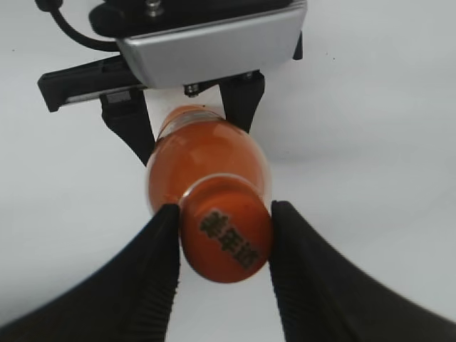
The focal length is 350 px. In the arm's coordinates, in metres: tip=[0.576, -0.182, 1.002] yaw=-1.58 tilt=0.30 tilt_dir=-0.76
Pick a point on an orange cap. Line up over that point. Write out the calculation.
Orange cap: pixel (226, 240)
Going straight down, the gripper lands at: (226, 231)
Offset right in the image ≈ -0.002 m
Offset up in the image ≈ 0.002 m
Image right, in the arm's axes = (cos(yaw), sin(yaw)) = (cos(-1.58), sin(-1.58)) = (-0.009, -1.000)
Image up, in the arm's axes = (-sin(yaw), cos(yaw)) = (1.000, -0.009)
Move = offset right × image right + offset up × image up = -0.002 × (-0.009, -1.000) + 0.002 × (1.000, -0.009) = (0.002, 0.002) m
New position = tip + move = (0.576, -0.182) + (0.002, 0.002) = (0.578, -0.180) m
Distance to move = √(0.002² + 0.002²) = 0.003 m
Already lined up (within 0.02 m)? 0.003 < 0.02, so yes
